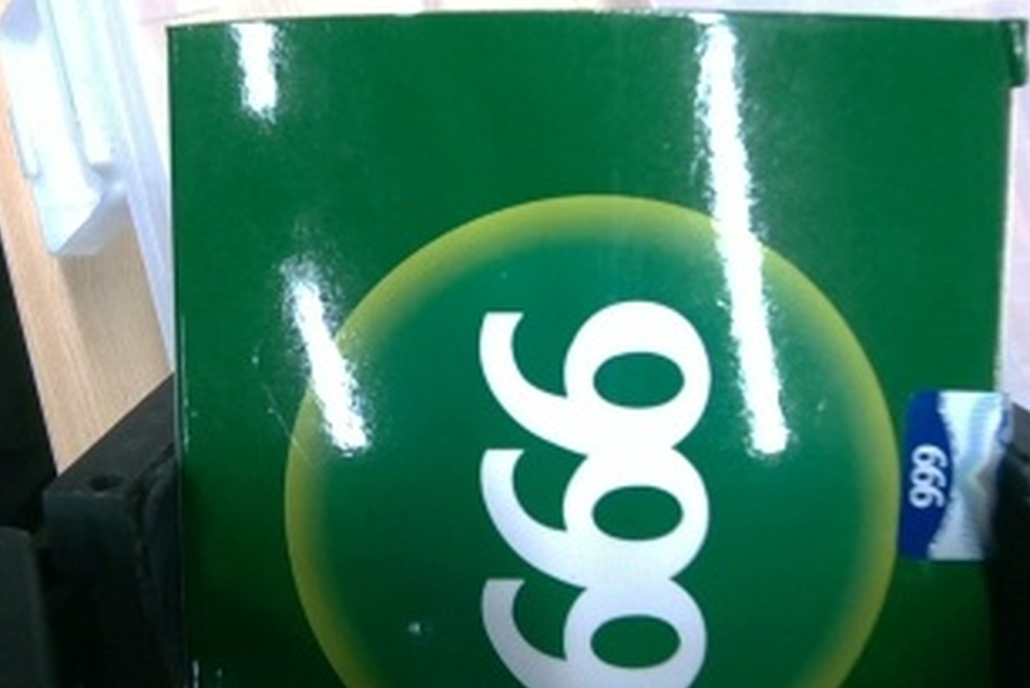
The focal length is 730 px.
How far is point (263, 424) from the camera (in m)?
0.07
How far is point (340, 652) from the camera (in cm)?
7.0
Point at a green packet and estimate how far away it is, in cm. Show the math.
Position in the image: (588, 246)
Edges: (180, 376), (995, 372)
Apparent size = sqrt((995 - 180)^2 + (376 - 372)^2) = 815 px
True size: about 7.7 cm
Distance from the camera = focal length * true size / apparent size = 730 * 7.7 / 815 = 6.9 cm
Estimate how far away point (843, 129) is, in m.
0.07
